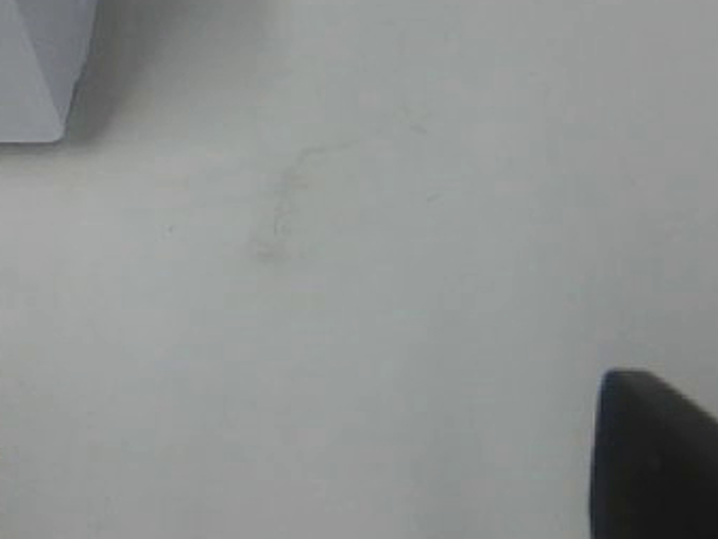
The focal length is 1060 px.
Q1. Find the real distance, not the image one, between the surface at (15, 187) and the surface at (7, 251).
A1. Estimated: 2.9 cm.

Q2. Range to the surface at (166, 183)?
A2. Estimated at 41.5 cm.

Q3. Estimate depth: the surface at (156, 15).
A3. Its depth is about 45.9 cm.

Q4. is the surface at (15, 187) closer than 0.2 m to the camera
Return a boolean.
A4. false

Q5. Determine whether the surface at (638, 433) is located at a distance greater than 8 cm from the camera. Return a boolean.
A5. true

